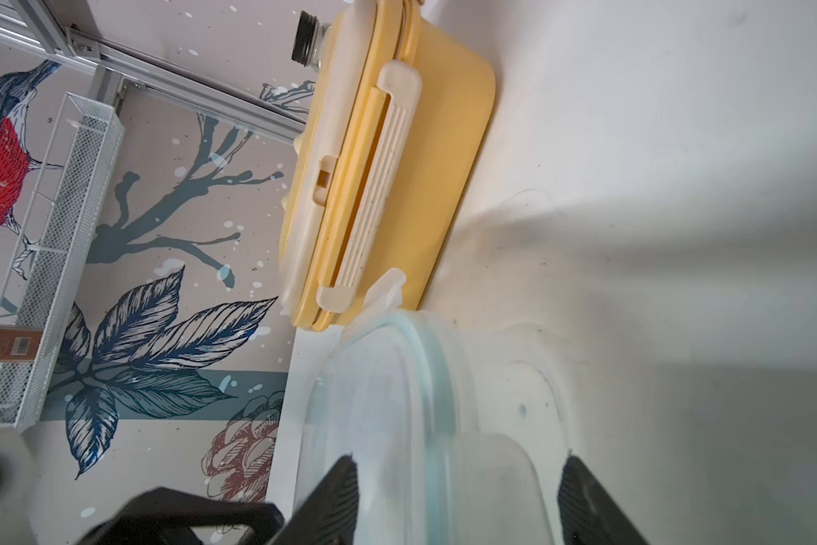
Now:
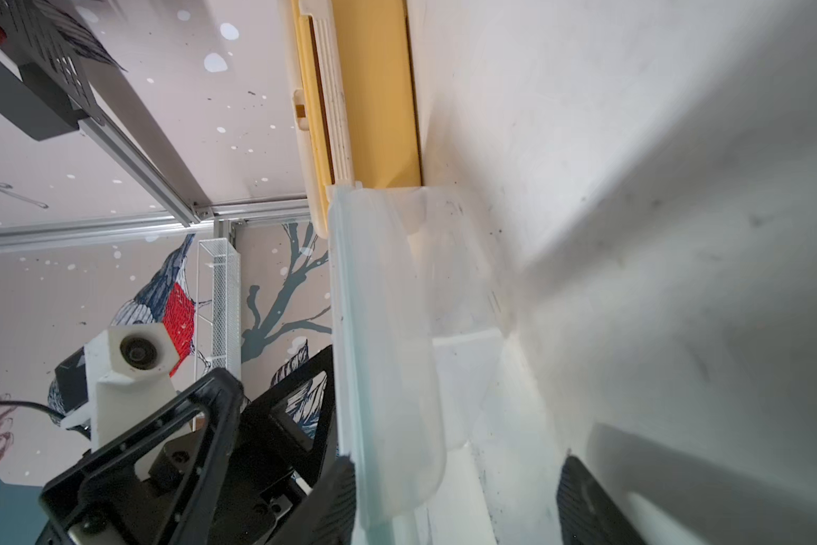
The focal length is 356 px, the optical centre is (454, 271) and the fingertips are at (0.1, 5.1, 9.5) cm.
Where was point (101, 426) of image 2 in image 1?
out of view
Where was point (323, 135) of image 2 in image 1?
[343, 227]
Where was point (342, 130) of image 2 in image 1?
[368, 237]
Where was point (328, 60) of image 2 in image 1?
[388, 157]
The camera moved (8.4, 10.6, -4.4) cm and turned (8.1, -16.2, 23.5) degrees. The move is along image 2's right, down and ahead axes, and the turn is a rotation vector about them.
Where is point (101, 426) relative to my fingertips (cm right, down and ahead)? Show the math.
In image 1: out of view, so can't triangulate
Depth by eye ~ 17.2 cm
Right of the camera ~ -17.1 cm
Down from the camera ~ 7.0 cm
From the fingertips = (right, down, depth) - fingertips = (-17.1, 7.0, 17.2) - (0.1, 5.1, 9.5) = (-17.2, 1.9, 7.7) cm
Between the fingers? no
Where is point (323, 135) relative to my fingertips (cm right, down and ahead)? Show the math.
In image 1: (343, 227)
Lens distortion: small
With the camera's turn undone = (343, 227) rotated by (-8.1, 16.2, -23.5) degrees = (447, 303)
Parallax in y = 303 - 135 = 168 px
Pixels from centre = 303 - 271 = 32 px
Depth = (focal length * move down - pixels from centre * move ahead) / parallax = (356 * 10.6 - 32 * (-4.4)) / 168 = (3773.6 - (-140.8)) / 168 = 3914.4 / 168 = 23.3 cm
Right of the camera ~ -8.6 cm
Down from the camera ~ -8.3 cm
From the fingertips = (right, down, depth) - fingertips = (-8.6, -8.3, 23.3) - (0.1, 5.1, 9.5) = (-8.7, -13.4, 13.8) cm
Between the fingers? no
